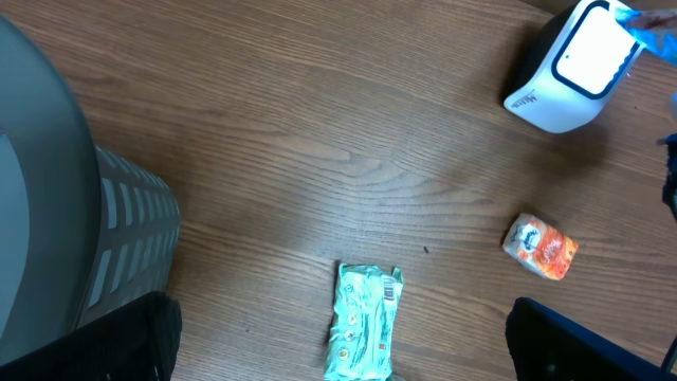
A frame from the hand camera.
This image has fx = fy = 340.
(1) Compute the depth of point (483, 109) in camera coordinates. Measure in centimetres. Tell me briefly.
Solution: Along the camera's viewing axis, point (483, 109) is 42.5 cm out.
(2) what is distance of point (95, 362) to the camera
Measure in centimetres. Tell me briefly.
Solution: The depth of point (95, 362) is 6.7 cm.
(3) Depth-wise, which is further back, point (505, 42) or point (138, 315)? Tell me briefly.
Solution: Between point (138, 315) and point (505, 42), the one that lies farther from the camera is point (505, 42).
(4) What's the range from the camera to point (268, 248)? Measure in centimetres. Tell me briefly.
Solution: Looking through the camera, point (268, 248) is about 37.9 cm away.
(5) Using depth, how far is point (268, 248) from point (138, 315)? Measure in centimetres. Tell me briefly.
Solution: Point (268, 248) and point (138, 315) are 30.3 cm apart.
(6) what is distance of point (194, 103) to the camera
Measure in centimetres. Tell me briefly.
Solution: Looking through the camera, point (194, 103) is about 37.3 cm away.
